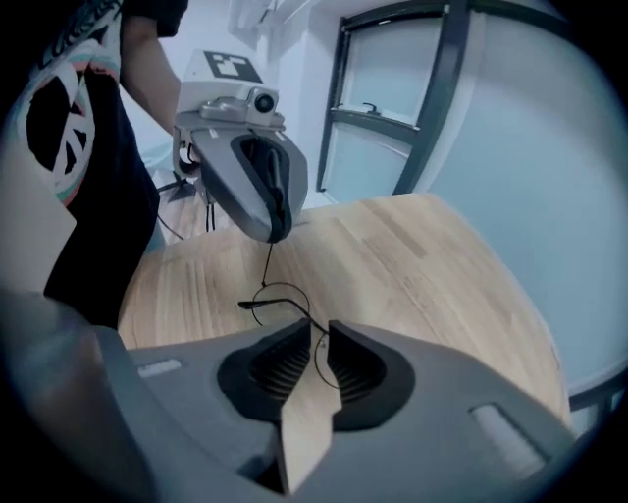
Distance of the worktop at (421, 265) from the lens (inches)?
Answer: ~7.7 in
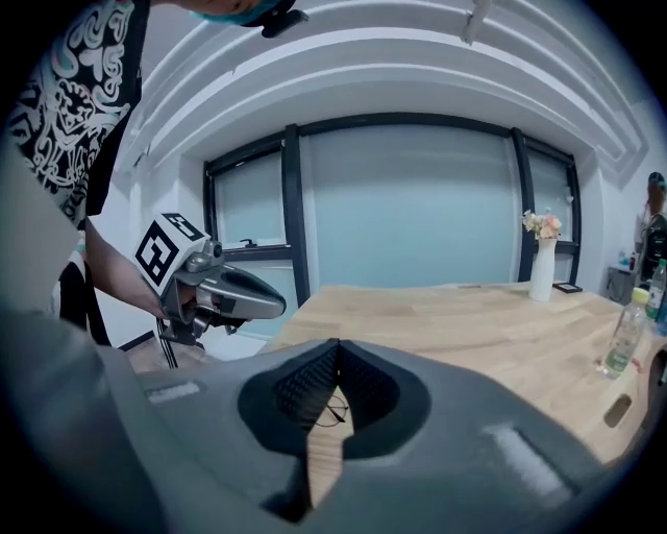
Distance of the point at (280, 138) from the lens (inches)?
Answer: ~39.4 in
